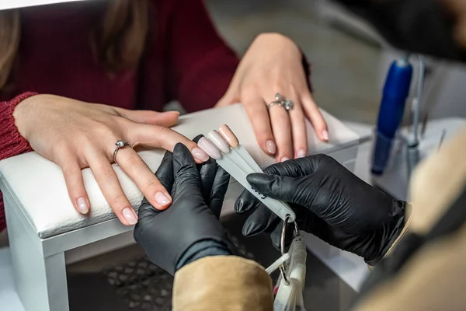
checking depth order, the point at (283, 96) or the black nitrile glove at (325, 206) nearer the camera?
The black nitrile glove at (325, 206) is closest.
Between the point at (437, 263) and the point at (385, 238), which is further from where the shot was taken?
The point at (385, 238) is further away.
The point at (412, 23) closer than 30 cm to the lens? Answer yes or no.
No
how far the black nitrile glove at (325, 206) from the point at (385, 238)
roughly 5.8 cm
